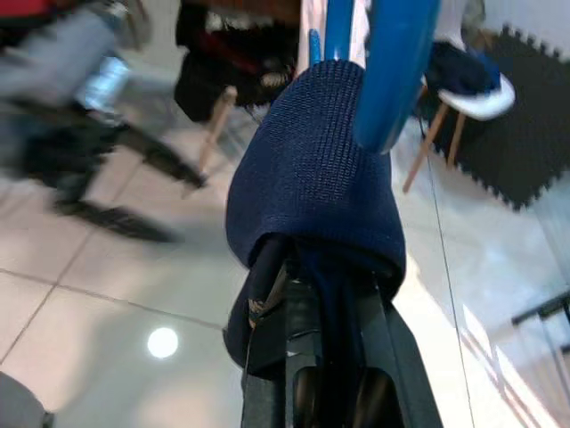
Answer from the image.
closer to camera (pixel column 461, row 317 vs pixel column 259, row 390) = Pixel column 259, row 390
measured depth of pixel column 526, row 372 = 95.6 cm
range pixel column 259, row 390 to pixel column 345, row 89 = 7.1 cm
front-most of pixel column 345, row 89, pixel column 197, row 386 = Pixel column 345, row 89
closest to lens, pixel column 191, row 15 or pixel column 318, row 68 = Pixel column 318, row 68
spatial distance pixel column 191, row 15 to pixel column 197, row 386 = 93.5 cm
